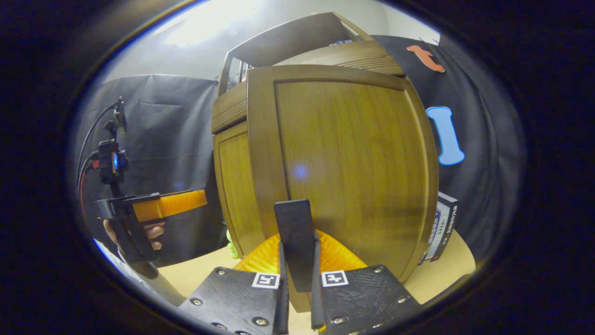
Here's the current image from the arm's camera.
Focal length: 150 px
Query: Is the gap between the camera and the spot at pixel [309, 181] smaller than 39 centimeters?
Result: Yes.
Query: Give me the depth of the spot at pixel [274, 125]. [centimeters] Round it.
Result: 16 centimeters.
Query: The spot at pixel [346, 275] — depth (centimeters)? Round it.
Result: 6 centimeters.
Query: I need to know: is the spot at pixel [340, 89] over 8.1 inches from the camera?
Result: No.
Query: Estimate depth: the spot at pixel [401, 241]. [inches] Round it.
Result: 6 inches.
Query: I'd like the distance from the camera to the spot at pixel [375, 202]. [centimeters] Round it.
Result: 16 centimeters.
